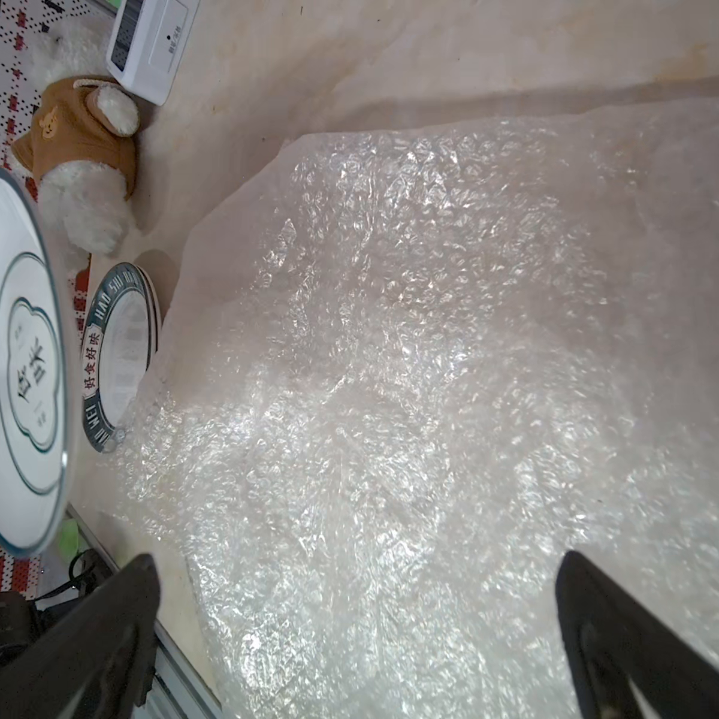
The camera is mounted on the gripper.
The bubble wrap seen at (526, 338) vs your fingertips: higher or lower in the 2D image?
Higher.
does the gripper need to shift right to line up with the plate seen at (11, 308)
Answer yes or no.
No.
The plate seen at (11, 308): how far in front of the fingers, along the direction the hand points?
143 millimeters.
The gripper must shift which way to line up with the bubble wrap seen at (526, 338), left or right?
Right.
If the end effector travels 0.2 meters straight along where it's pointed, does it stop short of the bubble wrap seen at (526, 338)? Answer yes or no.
No.
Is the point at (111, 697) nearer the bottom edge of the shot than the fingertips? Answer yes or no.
Yes.
